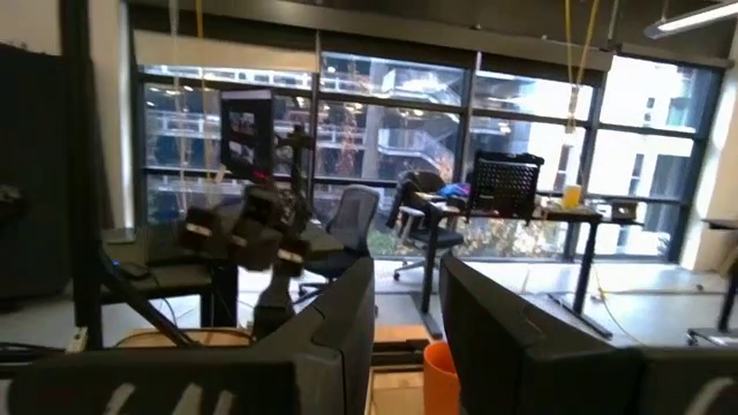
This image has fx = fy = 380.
Q1. Tell me the horizontal and vertical moves to align the end effector with the orange cup located at column 442, row 390.
A1. 7.3 centimeters right, 32.5 centimeters down

Q2. Report the depth value at the orange cup located at column 442, row 390.
A2. approximately 47.2 centimeters

